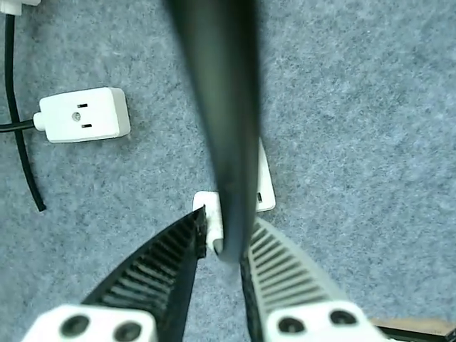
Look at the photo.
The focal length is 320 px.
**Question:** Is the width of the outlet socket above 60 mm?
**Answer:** No.

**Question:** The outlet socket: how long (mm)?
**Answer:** Approximately 56 mm.

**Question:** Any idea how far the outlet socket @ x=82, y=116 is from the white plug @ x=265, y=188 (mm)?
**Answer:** Approximately 117 mm.

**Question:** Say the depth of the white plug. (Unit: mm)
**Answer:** Approximately 201 mm.

